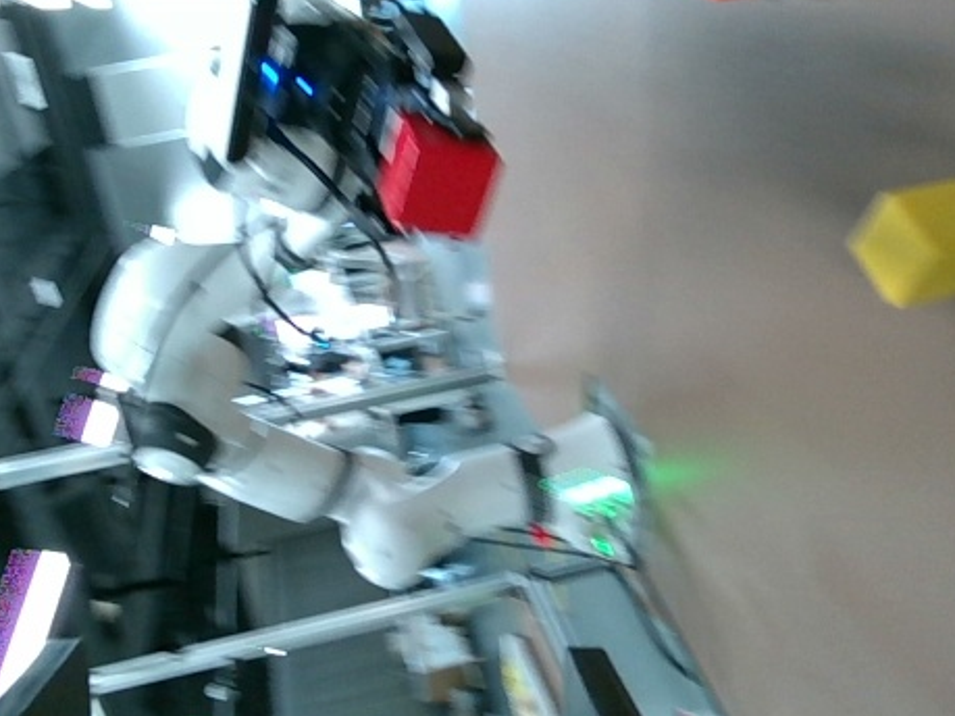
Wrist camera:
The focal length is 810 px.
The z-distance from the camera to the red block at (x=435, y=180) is 42 cm.
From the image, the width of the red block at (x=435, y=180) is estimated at 6 cm.
